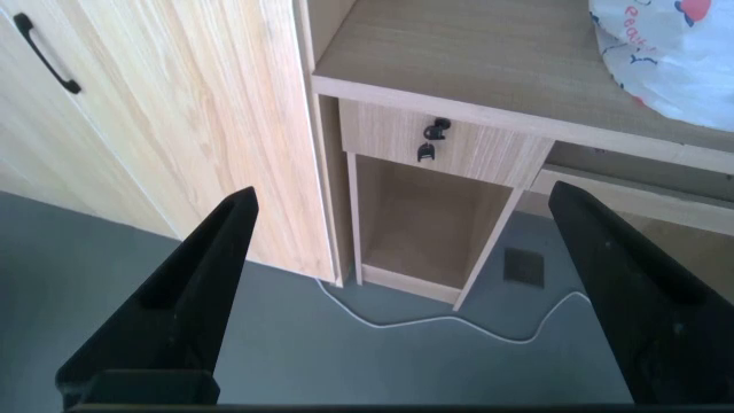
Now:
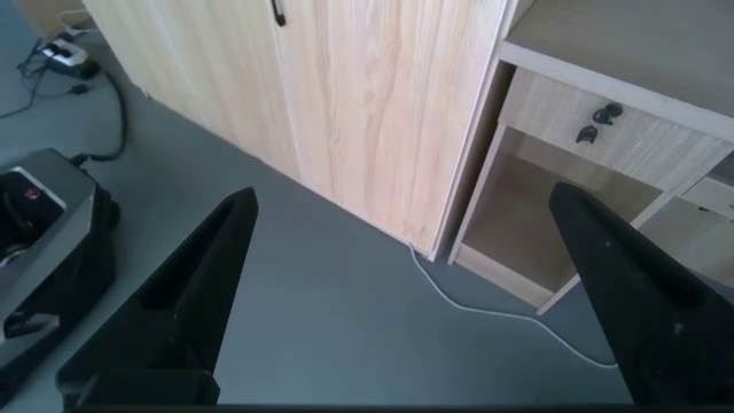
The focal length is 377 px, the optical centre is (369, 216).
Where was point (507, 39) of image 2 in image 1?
[315, 72]
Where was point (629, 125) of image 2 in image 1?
[461, 136]
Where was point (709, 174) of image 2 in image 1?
[544, 167]
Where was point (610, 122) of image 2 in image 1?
[442, 136]
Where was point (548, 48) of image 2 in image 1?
[360, 74]
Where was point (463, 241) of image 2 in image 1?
[364, 262]
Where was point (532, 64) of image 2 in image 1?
[350, 94]
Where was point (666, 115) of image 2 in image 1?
[488, 122]
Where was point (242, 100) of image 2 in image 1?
[78, 172]
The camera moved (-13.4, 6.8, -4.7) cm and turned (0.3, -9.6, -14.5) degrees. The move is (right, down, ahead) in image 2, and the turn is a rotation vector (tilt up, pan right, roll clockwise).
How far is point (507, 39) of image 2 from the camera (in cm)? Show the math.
Same point in image 1: (315, 72)
Lens distortion: small
Corrected for the turn = (315, 72) rotated by (-0.3, 9.6, 14.5) degrees = (415, 74)
Disparity in x = 415 - 507 = -92 px
Pixels from centre = 415 - 369 = 46 px
Depth = (focal length × move right - pixels from centre × move ahead) / disparity = (377 × (-13.4) - 46 × (-4.7)) / (-92) = (-5051.8 - (-216.2)) / (-92) = -4835.6 / (-92) = 52.6 cm
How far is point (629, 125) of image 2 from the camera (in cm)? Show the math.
Same point in image 1: (461, 136)
Lens distortion: small
Corrected for the turn = (461, 136) rotated by (-0.3, 9.6, 14.5) degrees = (549, 169)
Disparity in x = 549 - 629 = -80 px
Pixels from centre = 549 - 369 = 180 px
Depth = (focal length × move right - pixels from centre × move ahead) / disparity = (377 × (-13.4) - 180 × (-4.7)) / (-80) = (-5051.8 - (-846)) / (-80) = -4205.8 / (-80) = 52.6 cm
